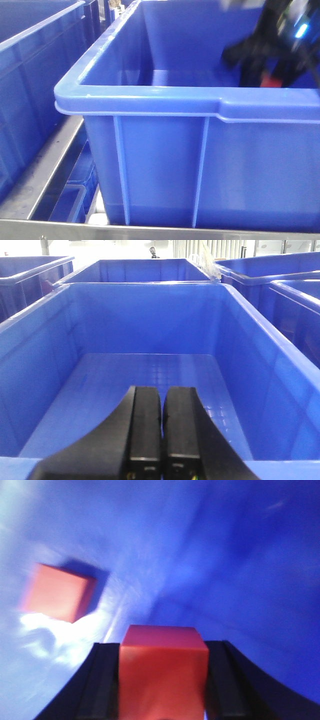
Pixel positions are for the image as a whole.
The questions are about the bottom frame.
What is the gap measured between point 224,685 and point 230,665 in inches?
0.44

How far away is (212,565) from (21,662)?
195mm

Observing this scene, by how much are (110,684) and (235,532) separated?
19.0 cm

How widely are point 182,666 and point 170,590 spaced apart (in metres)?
0.14

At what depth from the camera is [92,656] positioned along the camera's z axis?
10.2 centimetres

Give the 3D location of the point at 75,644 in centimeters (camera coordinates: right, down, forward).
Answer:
(-7.6, 4.9, 22.6)

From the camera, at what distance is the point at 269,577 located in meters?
0.23

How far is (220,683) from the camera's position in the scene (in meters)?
0.09

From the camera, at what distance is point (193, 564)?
9.03 inches

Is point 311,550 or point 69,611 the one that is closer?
point 69,611

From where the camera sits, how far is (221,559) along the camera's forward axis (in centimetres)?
23.0

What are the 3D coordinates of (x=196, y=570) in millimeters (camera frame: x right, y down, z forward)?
(35, -19, 229)

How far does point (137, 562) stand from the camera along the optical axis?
0.23 m

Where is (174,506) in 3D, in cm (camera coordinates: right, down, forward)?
(1.5, -7.8, 22.8)

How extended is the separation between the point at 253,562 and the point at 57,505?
187mm

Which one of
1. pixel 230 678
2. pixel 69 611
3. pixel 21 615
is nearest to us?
pixel 230 678

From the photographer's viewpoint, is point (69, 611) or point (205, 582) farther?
point (205, 582)

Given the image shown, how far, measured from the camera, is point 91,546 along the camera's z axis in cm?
22.6

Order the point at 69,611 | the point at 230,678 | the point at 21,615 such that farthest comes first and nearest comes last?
the point at 21,615 > the point at 69,611 > the point at 230,678

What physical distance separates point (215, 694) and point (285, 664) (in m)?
0.18

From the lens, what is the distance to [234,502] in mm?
230

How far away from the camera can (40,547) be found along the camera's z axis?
225 mm

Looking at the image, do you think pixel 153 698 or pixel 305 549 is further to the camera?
pixel 305 549
